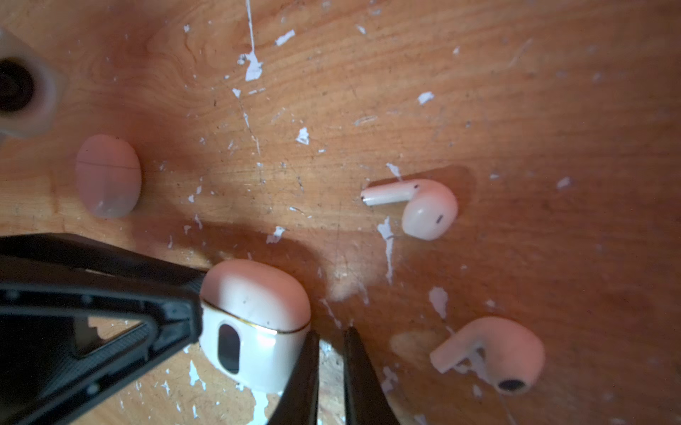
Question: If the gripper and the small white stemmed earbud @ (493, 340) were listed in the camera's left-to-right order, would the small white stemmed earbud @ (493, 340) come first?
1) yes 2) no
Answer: 2

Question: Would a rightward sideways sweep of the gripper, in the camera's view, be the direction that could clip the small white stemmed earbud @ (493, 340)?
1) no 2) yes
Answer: 2

